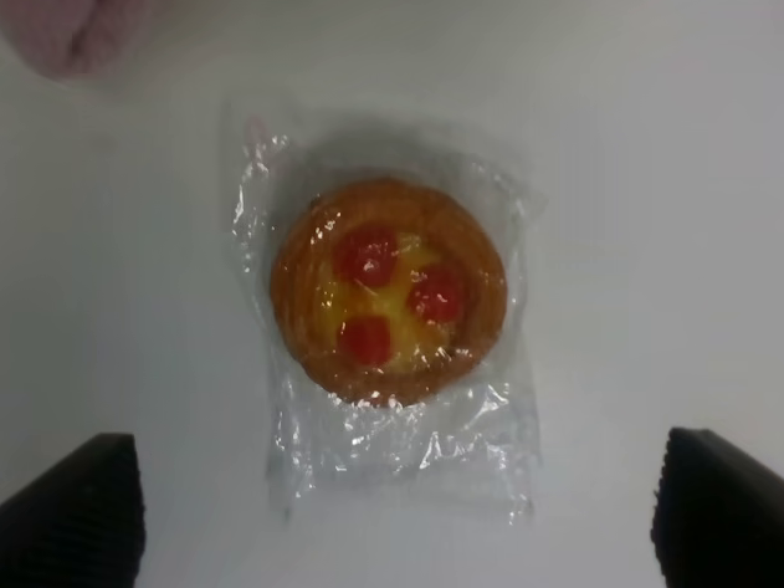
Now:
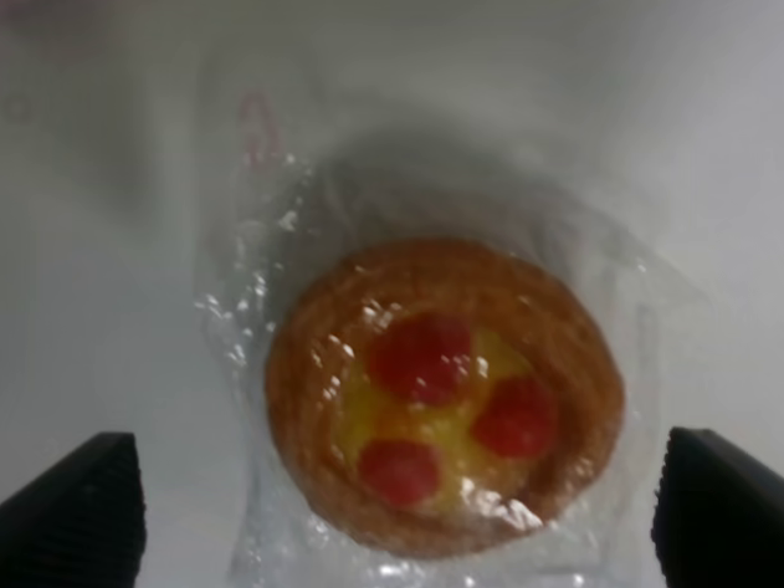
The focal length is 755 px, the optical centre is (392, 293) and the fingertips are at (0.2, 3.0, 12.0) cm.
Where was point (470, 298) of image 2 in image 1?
[392, 210]
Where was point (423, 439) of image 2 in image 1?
[376, 313]
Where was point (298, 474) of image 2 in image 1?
[297, 353]
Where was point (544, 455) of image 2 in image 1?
[459, 317]
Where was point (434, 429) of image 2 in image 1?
[382, 305]
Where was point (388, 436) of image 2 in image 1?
[352, 315]
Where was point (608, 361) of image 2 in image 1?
[486, 242]
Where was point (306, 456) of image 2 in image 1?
[301, 335]
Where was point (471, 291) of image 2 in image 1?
[392, 205]
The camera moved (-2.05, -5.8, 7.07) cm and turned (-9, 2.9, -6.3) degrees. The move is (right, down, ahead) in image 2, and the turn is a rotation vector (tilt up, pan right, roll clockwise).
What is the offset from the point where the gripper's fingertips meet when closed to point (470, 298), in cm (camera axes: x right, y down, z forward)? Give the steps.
Same point in image 1: (392, 210)
Lens distortion: small
Without the rotation = (392, 210) rotated by (9, -2.9, 6.3) degrees = (369, 85)
Parallax in y = 85 - 298 = -213 px
Pixels from centre = 85 - 293 = -208 px
Depth = (focal length * move down - pixels from centre * move ahead) / parallax = (755 * (-5.8) - (-208) * 7.07) / (-213) = (-4379 - (-1470.56)) / (-213) = -2908.44 / (-213) = 13.7 cm
Right of the camera = (x - centre x) * depth / focal length = (470 - 392) * 13.7 / 755 = 1.4 cm
Down from the camera = (y - centre y) * depth / focal length = (298 - 293) * 13.7 / 755 = 0.1 cm
From the fingertips = (right, down, depth) - fingertips = (1.4, 0.1, 13.7) - (0.2, 3.0, 12.0) = (1.2, -2.9, 1.7) cm
Is that point where the fingertips would close? no
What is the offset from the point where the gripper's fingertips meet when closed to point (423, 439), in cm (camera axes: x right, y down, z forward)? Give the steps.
Same point in image 1: (376, 313)
Lens distortion: small
Without the rotation = (376, 313) rotated by (9, -2.9, 6.3) degrees = (342, 190)
Parallax in y = 190 - 439 = -249 px
Pixels from centre = 190 - 293 = -103 px
Depth = (focal length * move down - pixels from centre * move ahead) / parallax = (755 * (-5.8) - (-103) * 7.07) / (-249) = (-4379 - (-728.21)) / (-249) = -3650.79 / (-249) = 14.7 cm
Right of the camera = (x - centre x) * depth / focal length = (423 - 392) * 14.7 / 755 = 0.6 cm
Down from the camera = (y - centre y) * depth / focal length = (439 - 293) * 14.7 / 755 = 2.8 cm
From the fingertips = (right, down, depth) - fingertips = (0.6, 2.8, 14.7) - (0.2, 3.0, 12.0) = (0.4, -0.2, 2.7) cm
Is that point where the fingertips would close? no
